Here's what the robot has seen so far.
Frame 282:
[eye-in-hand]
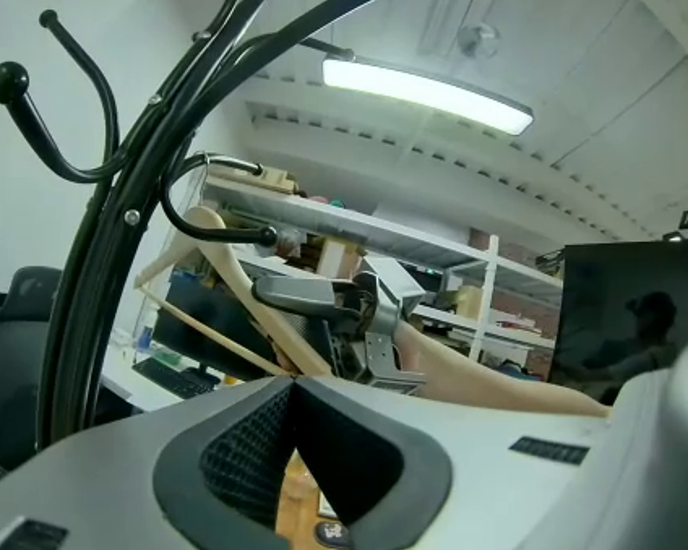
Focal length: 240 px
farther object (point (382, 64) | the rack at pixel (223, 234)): Point (382, 64).
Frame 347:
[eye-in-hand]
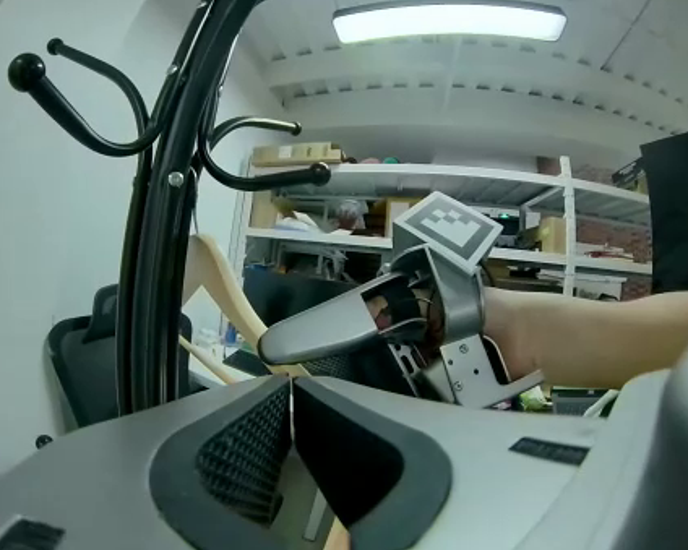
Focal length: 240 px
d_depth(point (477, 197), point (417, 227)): 58.4 in.
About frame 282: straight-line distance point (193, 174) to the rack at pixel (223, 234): 62.5 in.
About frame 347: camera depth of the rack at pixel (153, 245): 6.0 in.
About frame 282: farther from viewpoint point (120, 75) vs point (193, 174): Point (193, 174).
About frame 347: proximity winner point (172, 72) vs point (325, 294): Point (172, 72).
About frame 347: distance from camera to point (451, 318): 5.6 in.
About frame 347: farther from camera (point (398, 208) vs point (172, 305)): Point (398, 208).
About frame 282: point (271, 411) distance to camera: 3.5 in.
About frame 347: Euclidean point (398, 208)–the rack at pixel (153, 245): 64.4 in.
